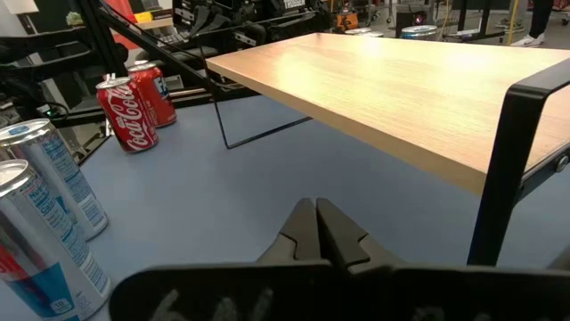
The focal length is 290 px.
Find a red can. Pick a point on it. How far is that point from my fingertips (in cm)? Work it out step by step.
Where the fingertips would meet: at (315, 211), depth ~ 10.9 cm
Red can: at (119, 97), depth ~ 48.9 cm
Ahead = object depth - fingertip depth = 48.9 - 10.9 = 38.0 cm
Right of the fingertips ~ -29.8 cm
Down from the fingertips ~ -12.9 cm
Distance = sqrt(ahead**2 + right**2 + down**2) = sqrt(38.0**2 + (-29.8)**2 + (-12.9)**2) = 50.0 cm
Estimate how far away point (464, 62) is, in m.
0.23
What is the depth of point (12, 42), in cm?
69.9
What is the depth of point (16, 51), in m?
0.71
